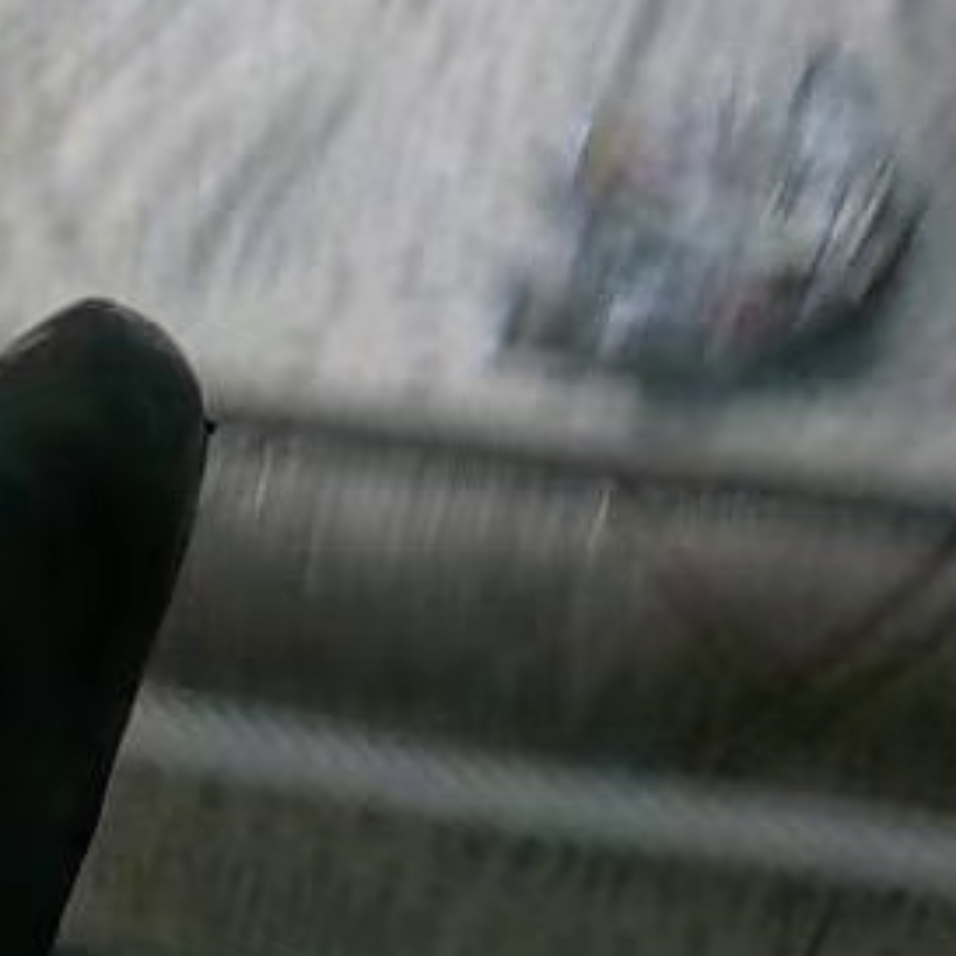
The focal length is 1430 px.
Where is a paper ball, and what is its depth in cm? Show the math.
Pixel: (730, 222)
Edge pixels: (504, 290), (906, 182)
Apparent size = √((906 − 504)² + (290 − 182)²) = 416 px
True size ≈ 7.6 cm
Distance from the camera = focal length × true size / apparent size = 1430 × 7.6 / 416 = 26.1 cm
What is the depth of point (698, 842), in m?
0.186
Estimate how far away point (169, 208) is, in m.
0.290
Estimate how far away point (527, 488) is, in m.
0.221
